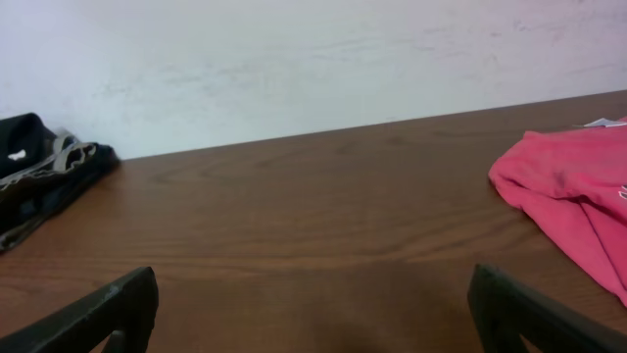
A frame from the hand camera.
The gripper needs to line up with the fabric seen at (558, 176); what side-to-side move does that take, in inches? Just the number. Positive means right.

11.2

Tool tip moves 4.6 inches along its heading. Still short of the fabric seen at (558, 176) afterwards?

yes

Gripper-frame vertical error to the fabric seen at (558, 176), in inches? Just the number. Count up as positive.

-3.2

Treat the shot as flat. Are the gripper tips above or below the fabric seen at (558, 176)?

below

